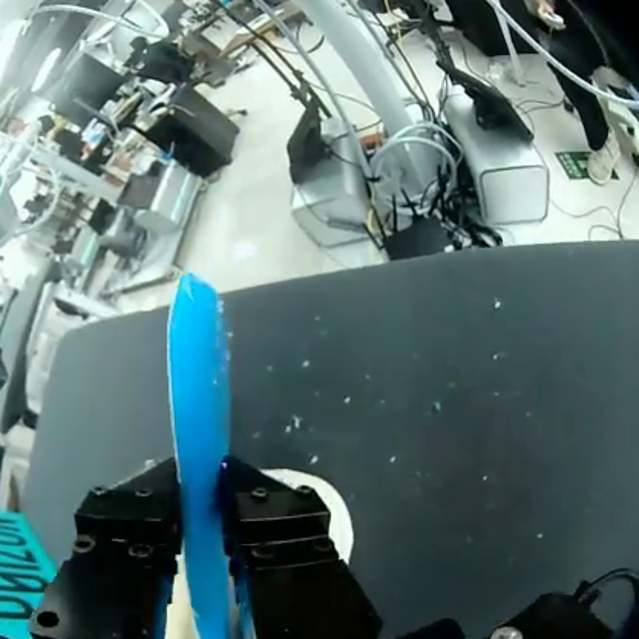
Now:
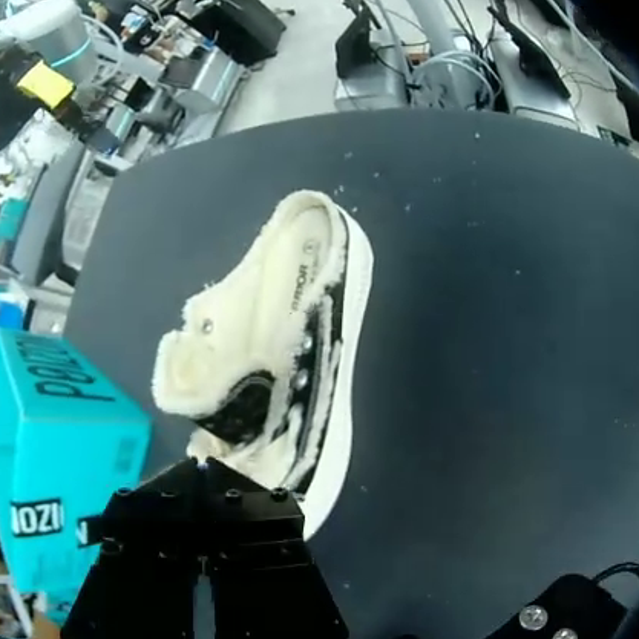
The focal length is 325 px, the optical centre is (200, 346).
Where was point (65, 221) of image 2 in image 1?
[28, 361]
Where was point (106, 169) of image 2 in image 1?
[66, 307]
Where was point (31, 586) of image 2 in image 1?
out of view
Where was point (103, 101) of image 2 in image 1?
[72, 221]
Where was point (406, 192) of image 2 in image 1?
[394, 428]
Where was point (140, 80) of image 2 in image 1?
[102, 201]
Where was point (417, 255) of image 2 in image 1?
[403, 531]
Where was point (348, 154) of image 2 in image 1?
[308, 357]
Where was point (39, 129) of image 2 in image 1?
[11, 248]
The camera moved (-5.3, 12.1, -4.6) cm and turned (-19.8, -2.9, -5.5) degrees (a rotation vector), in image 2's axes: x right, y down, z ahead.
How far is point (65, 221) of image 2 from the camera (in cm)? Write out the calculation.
In image 1: (28, 361)
Lens distortion: too large to triangulate
Estimated depth: about 110.9 cm
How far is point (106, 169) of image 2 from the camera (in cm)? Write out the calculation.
In image 1: (66, 307)
Lens distortion: too large to triangulate
Estimated depth: about 118.8 cm
